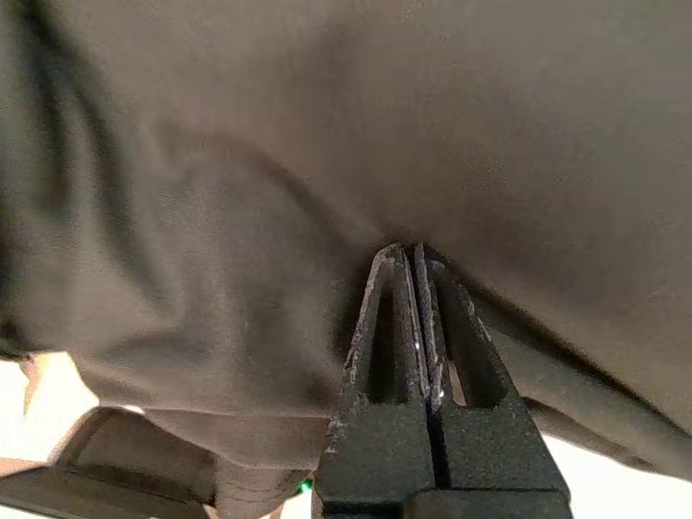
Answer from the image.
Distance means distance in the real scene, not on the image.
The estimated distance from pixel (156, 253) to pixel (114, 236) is 0.014 m.
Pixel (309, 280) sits 0.147 m from the camera.
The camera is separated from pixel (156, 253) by 0.155 m.
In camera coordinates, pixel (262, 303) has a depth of 0.150 m.
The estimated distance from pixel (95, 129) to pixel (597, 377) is 0.173 m.
